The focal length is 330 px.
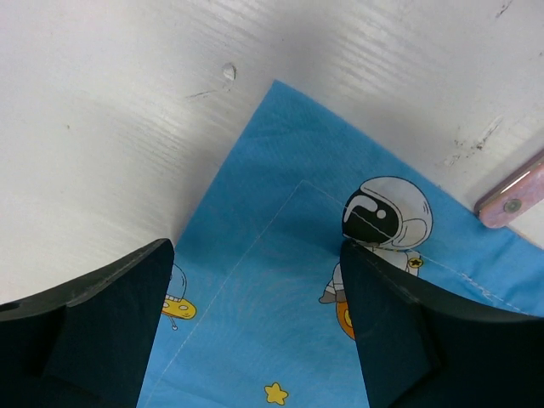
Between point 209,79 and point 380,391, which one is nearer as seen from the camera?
point 380,391

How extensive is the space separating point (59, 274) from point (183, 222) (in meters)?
0.079

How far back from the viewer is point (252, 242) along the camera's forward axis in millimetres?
149

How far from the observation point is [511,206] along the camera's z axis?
0.428 ft

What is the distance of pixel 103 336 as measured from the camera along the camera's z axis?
3.43 inches

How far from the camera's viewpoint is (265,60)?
0.118 m

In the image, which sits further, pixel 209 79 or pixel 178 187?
pixel 178 187

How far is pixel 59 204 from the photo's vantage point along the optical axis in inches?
5.95

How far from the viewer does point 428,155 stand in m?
0.127

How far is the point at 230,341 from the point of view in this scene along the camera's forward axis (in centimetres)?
17.7

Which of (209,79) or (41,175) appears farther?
(41,175)

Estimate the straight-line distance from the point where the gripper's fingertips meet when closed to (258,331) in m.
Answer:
0.052

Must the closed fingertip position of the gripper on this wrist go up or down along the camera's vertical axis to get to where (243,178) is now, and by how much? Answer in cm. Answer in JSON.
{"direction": "up", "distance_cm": 3.0}

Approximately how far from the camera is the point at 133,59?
0.121 meters

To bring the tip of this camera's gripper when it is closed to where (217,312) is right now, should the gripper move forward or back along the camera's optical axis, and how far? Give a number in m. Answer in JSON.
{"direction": "forward", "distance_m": 0.019}

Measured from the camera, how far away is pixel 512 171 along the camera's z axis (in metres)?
0.128

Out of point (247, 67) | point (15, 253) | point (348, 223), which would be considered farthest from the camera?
point (15, 253)

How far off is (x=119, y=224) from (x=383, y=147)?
0.120m

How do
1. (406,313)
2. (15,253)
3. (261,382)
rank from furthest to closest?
(261,382) → (15,253) → (406,313)

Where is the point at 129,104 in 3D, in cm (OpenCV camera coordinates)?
(-5.4, -4.1, 12.8)

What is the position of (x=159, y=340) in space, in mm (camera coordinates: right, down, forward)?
(-60, 71, 180)

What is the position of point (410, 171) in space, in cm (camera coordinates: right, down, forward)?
(5.6, -1.5, 13.0)

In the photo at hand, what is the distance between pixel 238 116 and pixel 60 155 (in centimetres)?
7.9

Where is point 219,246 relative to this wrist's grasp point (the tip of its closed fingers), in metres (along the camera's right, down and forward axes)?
(-0.017, 0.000, 0.002)

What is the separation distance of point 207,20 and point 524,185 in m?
0.133

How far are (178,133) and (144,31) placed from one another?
0.037 meters

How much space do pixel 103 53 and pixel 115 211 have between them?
0.066 metres
